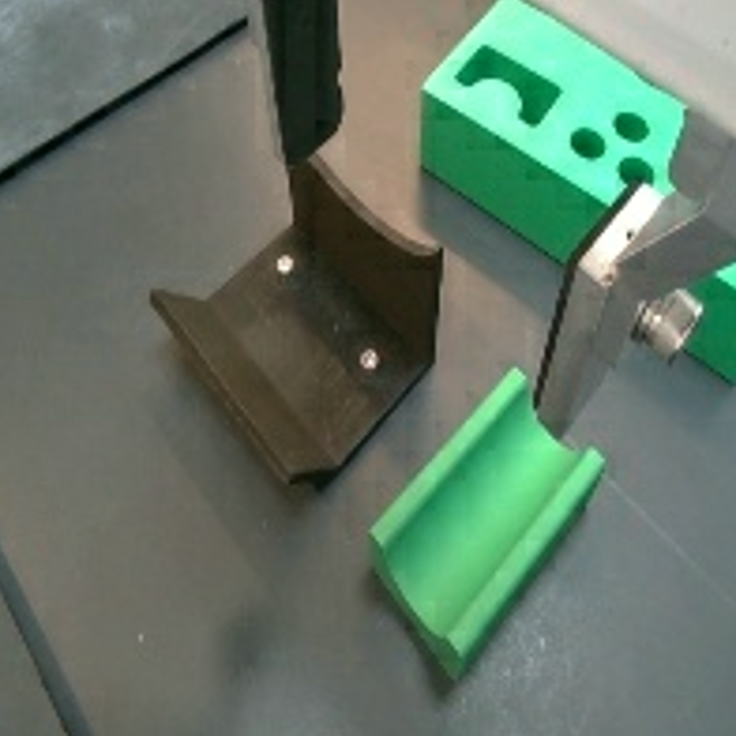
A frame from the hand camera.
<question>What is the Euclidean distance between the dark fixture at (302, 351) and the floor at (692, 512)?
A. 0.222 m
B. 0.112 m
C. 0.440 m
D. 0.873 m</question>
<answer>A</answer>
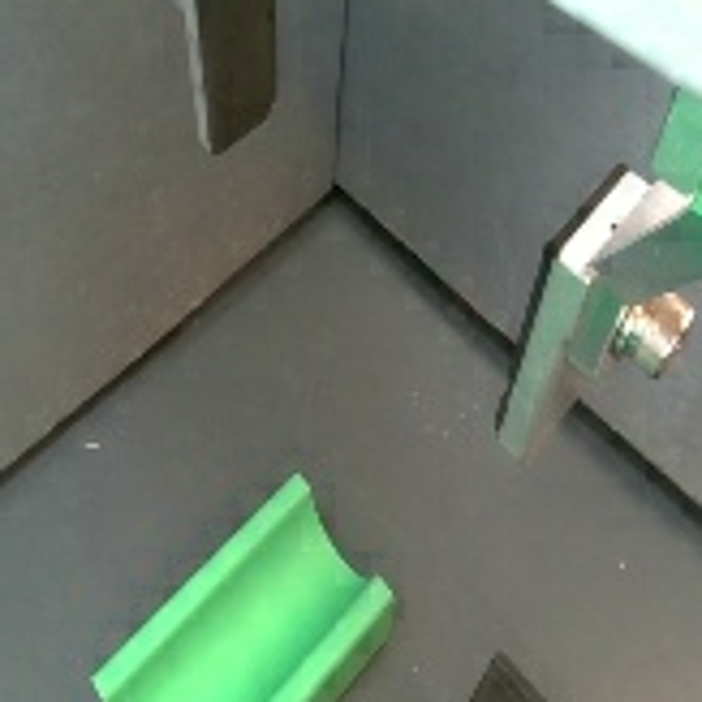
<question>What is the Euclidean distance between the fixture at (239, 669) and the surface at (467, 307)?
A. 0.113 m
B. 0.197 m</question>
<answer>B</answer>
